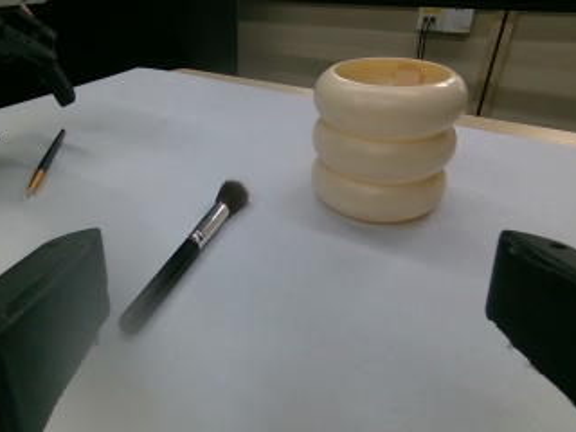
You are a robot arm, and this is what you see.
Taking x to grow rightward, would the offset dx = x_centre - x_object for the makeup brush seen at (186, 252) be negative or positive? -> positive
In which direction, leftward or rightward from the camera, would a sideways sweep of the makeup brush seen at (186, 252) bring it into contact with the thin brush seen at (47, 161)? -> leftward
